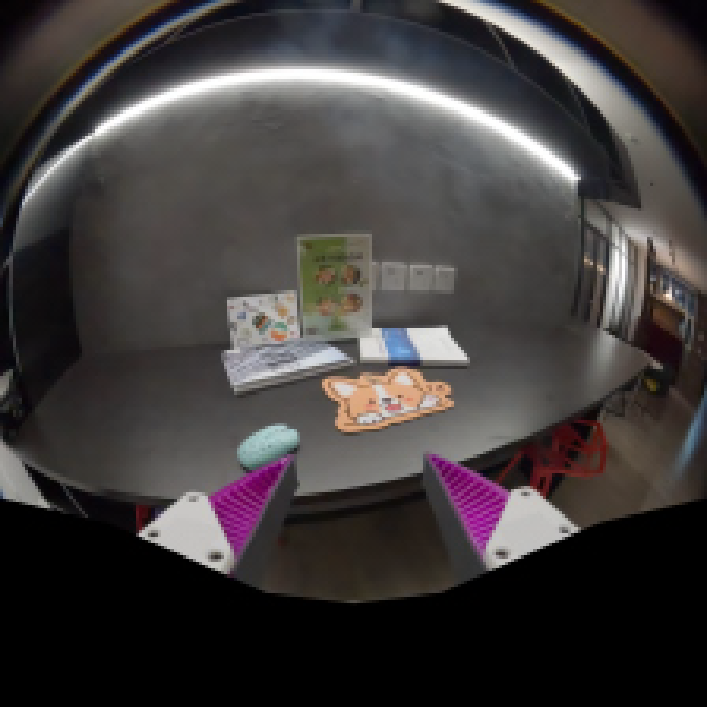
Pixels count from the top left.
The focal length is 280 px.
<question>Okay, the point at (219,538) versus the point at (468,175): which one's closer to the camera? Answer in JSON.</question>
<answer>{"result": "point at (219,538)"}</answer>
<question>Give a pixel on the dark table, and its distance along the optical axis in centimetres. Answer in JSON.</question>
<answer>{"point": [127, 405], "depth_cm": 45.0}</answer>
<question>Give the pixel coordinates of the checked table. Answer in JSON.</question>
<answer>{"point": null}</answer>
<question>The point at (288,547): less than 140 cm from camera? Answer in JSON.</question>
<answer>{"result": true}</answer>
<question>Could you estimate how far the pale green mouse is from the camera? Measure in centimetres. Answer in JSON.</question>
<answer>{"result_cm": 36.4}</answer>
